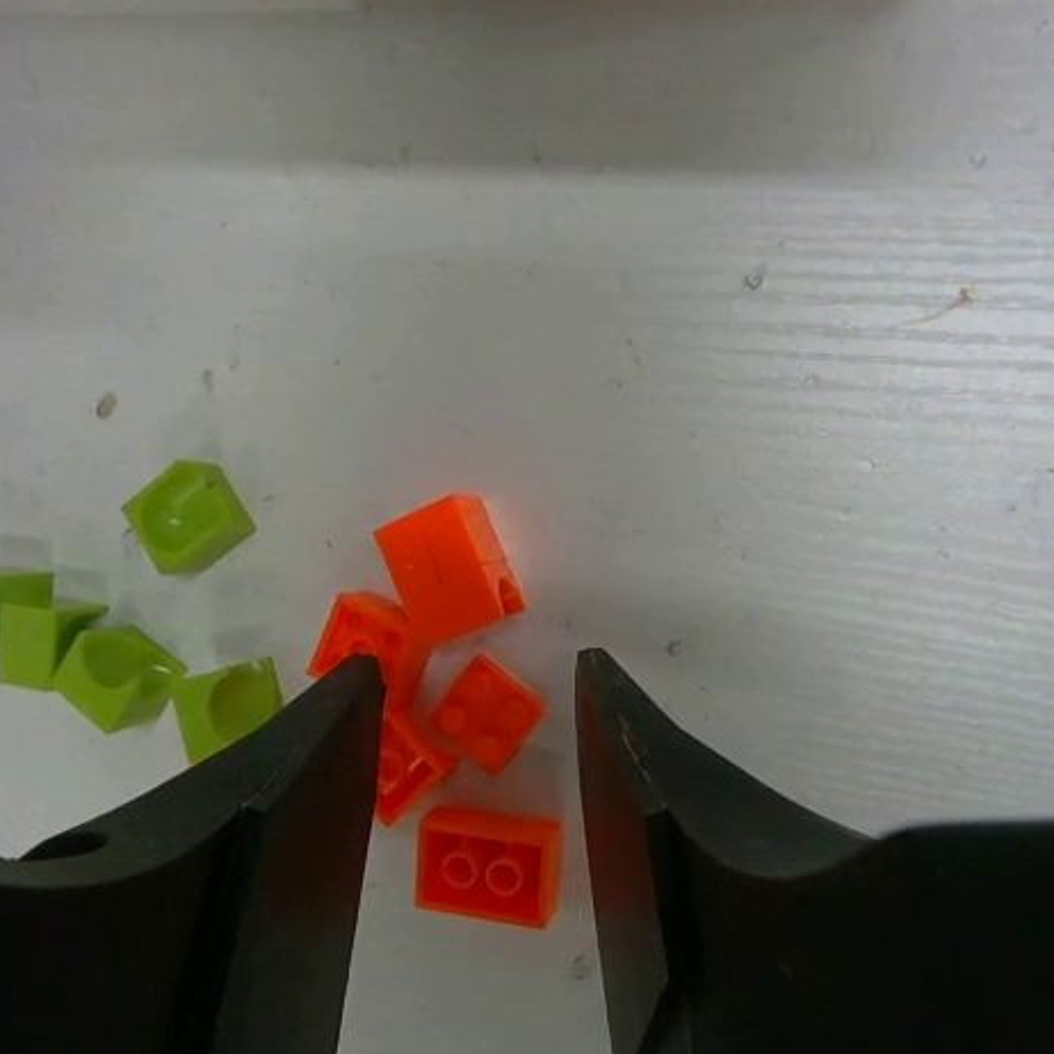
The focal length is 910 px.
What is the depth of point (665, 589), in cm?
15.5
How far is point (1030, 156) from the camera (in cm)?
13.8
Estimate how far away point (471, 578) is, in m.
0.149
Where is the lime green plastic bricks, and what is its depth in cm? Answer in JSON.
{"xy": [188, 514], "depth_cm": 16.9}
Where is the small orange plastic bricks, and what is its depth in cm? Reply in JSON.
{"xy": [450, 566], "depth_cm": 15.0}
